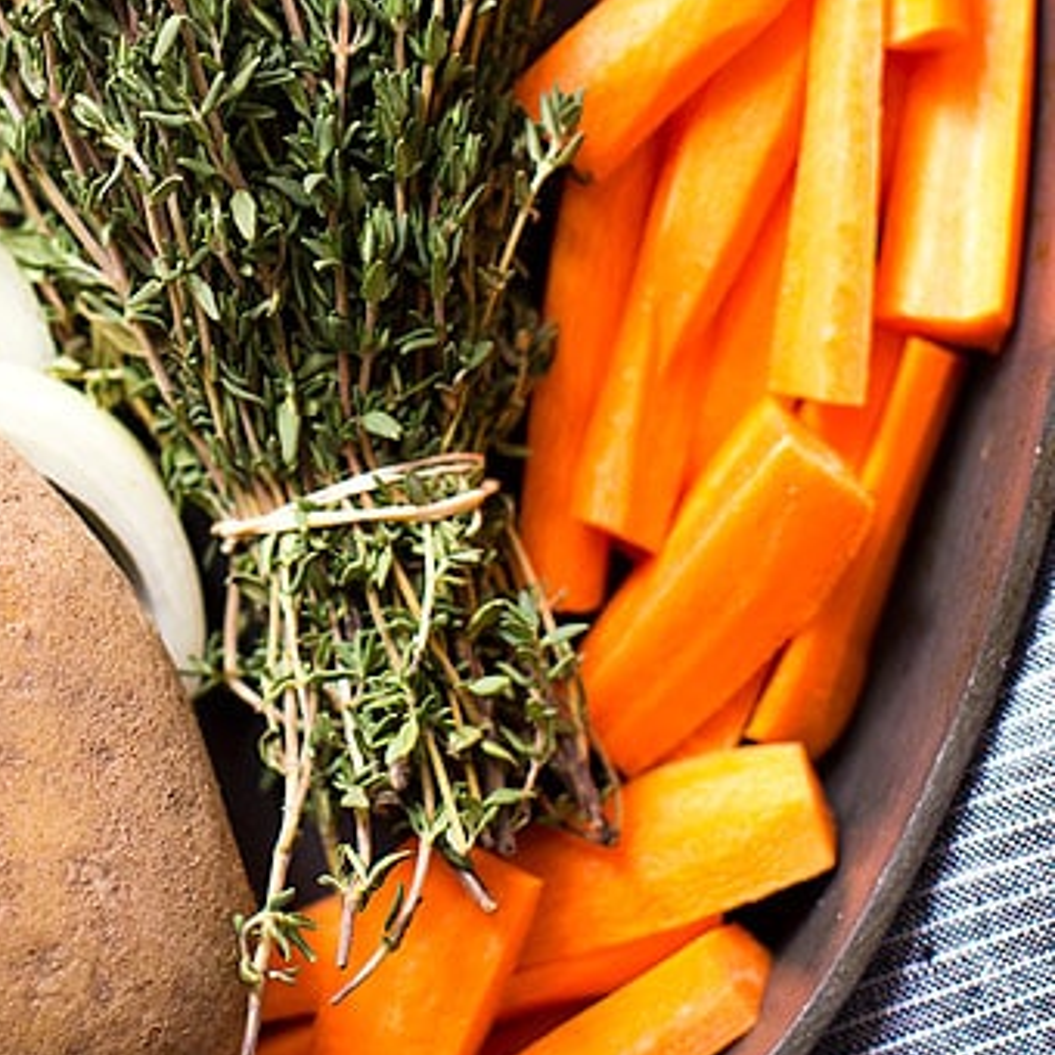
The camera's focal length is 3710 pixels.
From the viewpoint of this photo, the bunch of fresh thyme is 45.9 cm away.
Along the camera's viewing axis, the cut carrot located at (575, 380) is 48.9 cm out.
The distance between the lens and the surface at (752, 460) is 48.4 cm.
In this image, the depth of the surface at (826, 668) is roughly 49.3 cm.
